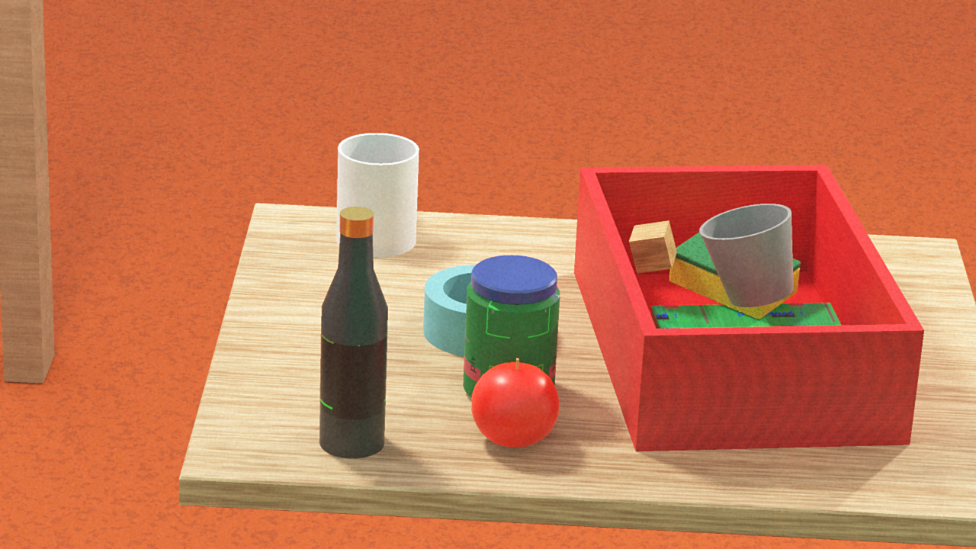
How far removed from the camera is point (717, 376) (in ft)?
7.937

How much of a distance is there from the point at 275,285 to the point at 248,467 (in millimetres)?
375

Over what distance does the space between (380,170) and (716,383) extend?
0.505 m

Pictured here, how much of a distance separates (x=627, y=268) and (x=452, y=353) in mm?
206

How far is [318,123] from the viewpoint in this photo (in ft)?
16.372

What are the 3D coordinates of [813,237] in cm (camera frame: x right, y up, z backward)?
(34.0, 3.9, -276.9)

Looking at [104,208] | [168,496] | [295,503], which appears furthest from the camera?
[104,208]

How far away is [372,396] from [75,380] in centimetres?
172.4

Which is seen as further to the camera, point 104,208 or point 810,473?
point 104,208

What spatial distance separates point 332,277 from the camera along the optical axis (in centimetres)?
274.9

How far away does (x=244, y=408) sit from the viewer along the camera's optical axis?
8.161 feet

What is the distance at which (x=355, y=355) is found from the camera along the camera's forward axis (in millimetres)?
2365

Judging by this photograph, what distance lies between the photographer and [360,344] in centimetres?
236.1

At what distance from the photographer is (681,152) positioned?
4936 mm

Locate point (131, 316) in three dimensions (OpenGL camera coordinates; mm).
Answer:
(-569, -66, -4236)

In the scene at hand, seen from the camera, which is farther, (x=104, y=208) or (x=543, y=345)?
(x=104, y=208)

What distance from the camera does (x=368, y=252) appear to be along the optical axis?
7.688 feet
